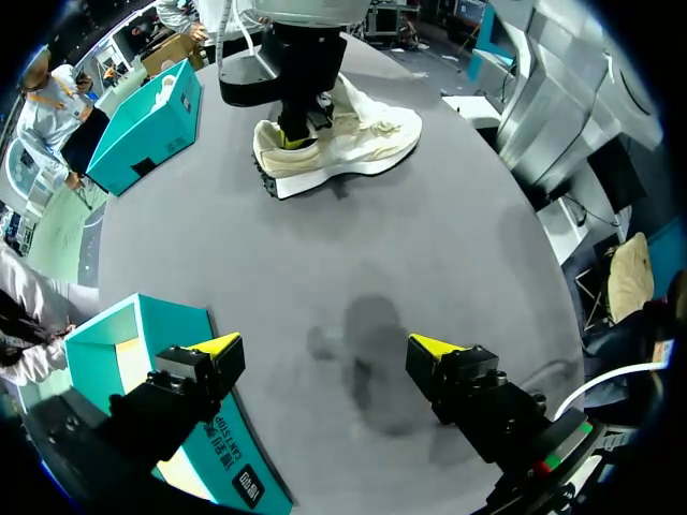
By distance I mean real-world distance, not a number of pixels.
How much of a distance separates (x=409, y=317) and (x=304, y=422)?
0.205 meters

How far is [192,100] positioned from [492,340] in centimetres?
86.9

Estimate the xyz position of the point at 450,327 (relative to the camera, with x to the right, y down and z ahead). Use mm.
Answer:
(157, 98, 276)

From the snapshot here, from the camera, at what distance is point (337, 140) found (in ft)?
0.917

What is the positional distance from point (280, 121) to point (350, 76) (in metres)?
0.397

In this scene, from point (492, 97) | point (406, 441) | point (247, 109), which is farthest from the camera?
point (492, 97)

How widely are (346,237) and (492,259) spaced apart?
237 millimetres

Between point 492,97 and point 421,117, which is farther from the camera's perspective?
point 492,97

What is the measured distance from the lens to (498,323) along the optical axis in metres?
0.270

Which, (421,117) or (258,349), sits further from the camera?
(421,117)

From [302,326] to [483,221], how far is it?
330 millimetres

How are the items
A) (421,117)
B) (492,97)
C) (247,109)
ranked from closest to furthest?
(421,117) → (247,109) → (492,97)

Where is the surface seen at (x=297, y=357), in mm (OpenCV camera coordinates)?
(-51, 132, 276)

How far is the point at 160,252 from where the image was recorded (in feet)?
1.090

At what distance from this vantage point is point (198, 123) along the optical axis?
0.442 meters

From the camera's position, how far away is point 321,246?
320 millimetres

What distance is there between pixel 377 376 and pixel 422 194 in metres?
0.279

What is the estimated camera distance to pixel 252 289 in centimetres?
30.6

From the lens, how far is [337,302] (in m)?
0.296

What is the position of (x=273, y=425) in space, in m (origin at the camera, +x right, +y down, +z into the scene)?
(-0.088, 0.235, 0.245)

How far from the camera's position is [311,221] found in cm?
33.3

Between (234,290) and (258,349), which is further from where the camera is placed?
(234,290)

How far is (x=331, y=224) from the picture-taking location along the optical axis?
12.97 inches
